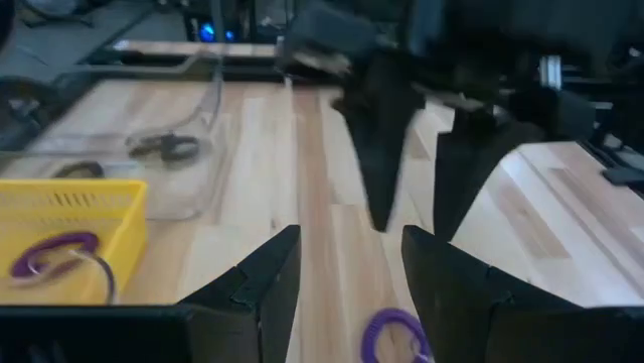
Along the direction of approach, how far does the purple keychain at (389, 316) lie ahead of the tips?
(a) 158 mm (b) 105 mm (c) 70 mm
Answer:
(b)
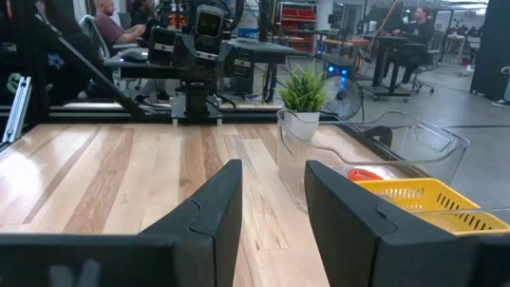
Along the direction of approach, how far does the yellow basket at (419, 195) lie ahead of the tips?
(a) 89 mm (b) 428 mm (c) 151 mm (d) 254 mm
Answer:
(d)
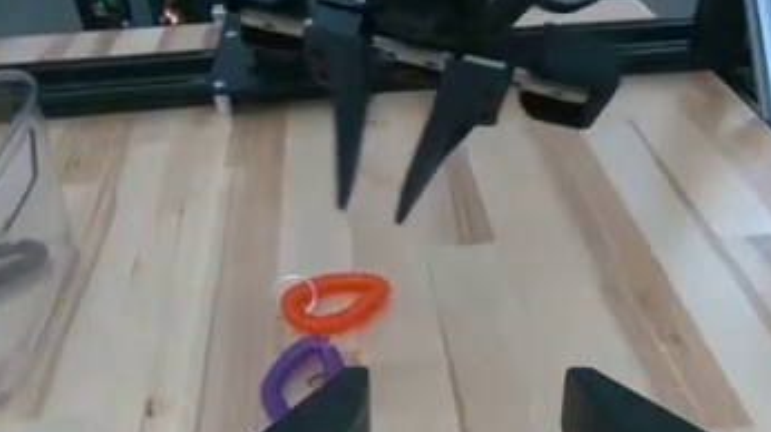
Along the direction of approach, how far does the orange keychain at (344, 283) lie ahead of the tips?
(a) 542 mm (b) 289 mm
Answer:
(b)
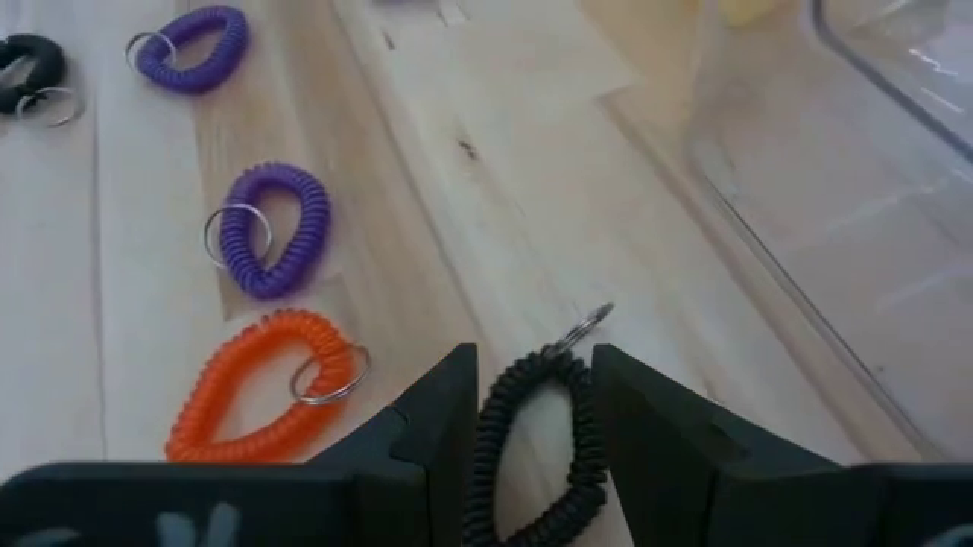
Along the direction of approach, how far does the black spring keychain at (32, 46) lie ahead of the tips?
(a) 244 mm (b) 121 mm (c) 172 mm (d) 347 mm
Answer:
(c)
